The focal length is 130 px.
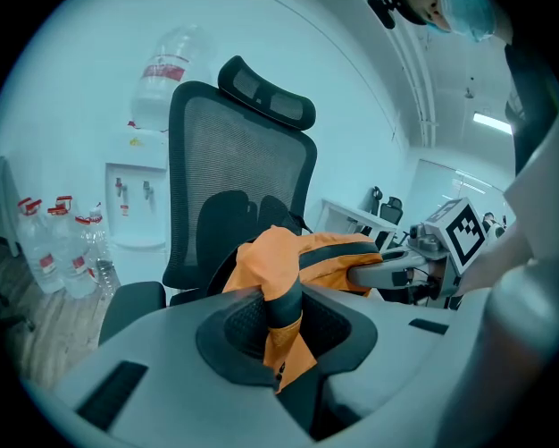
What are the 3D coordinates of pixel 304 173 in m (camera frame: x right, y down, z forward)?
(0.105, -0.206, 0.527)

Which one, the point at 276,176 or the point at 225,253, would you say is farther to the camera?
the point at 276,176

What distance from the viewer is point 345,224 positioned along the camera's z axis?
156.4cm

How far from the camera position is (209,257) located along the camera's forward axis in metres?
0.34

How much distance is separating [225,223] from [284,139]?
1.153 ft

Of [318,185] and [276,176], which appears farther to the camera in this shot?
[318,185]

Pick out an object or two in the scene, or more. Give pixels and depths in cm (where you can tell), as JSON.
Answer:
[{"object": "bag", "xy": [307, 261]}, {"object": "black strap", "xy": [283, 307], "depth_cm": 8.4}]

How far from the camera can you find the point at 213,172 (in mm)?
311

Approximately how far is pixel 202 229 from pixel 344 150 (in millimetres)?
1382

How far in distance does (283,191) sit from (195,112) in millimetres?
359

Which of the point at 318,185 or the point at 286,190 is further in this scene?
the point at 318,185

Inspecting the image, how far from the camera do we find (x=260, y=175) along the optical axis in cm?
39.8

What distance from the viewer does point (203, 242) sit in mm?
321

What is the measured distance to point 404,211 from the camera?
2411 mm

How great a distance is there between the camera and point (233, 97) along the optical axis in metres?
0.28

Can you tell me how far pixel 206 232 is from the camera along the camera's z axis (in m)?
0.32

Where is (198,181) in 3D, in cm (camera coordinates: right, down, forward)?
(-19.7, -10.1, 29.1)

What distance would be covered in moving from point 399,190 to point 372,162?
1.76 meters
